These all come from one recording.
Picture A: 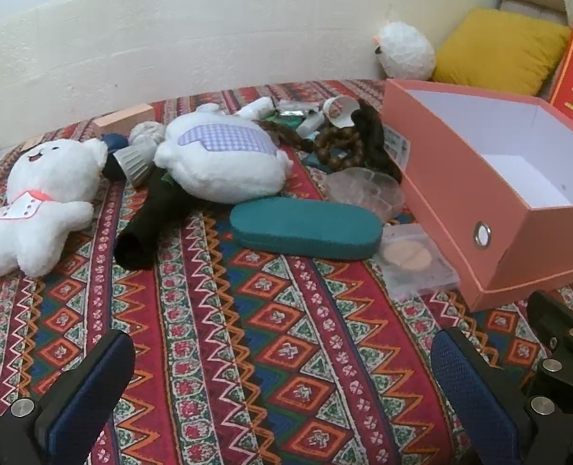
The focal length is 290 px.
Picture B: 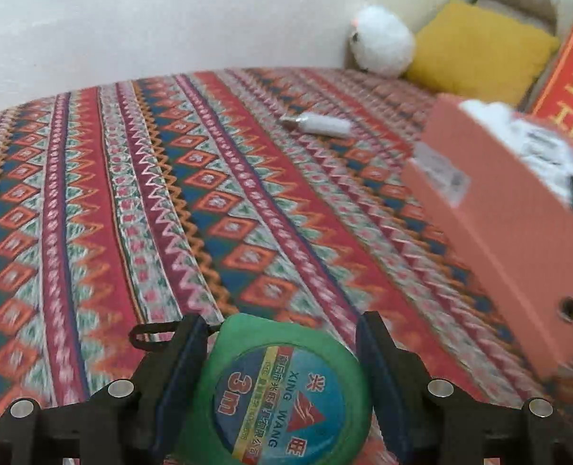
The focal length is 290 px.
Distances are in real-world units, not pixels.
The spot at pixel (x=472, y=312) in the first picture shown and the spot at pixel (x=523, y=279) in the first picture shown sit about 6 cm from each other.
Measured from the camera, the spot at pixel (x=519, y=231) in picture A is 17 cm away.
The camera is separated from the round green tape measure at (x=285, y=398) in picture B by 9 cm.
